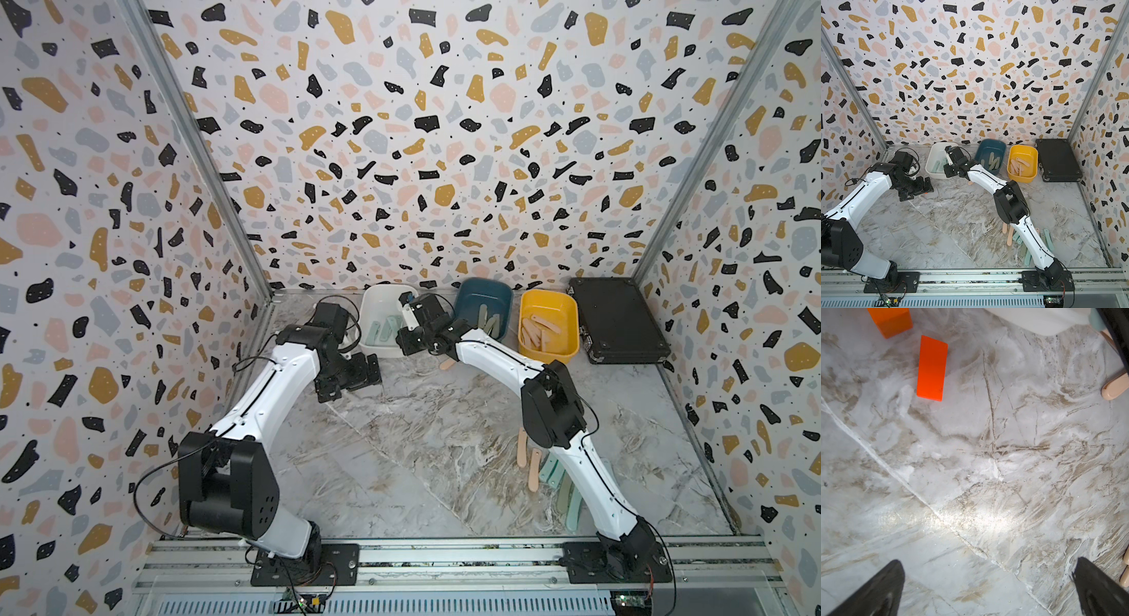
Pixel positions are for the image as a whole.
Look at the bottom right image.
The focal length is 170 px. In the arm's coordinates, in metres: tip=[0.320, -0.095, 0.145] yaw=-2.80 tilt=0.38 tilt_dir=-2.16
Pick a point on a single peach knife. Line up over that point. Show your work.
Single peach knife: at (1116, 388)
Spot straight below the gripper: (956, 486)
Gap right in the picture ≈ 0.219 m
Gap up in the picture ≈ 0.113 m
Picture right, in the arm's axes = (cos(yaw), sin(yaw)) = (cos(-2.80), sin(-2.80)) = (-0.942, -0.335)
Picture up, in the arm's axes = (-sin(yaw), cos(yaw)) = (0.335, -0.942)
Move = gap right × picture right + gap up × picture up = 0.219 × (-0.942, -0.335) + 0.113 × (0.335, -0.942) = (-0.168, -0.180) m
Goal = tip + move = (0.320, -0.095) + (-0.168, -0.180) = (0.152, -0.275) m
Length of the move = √((-0.168)² + (-0.180)²) = 0.246 m
Lined up to begin with (within 0.02 m)? 0.246 ≥ 0.02, so no
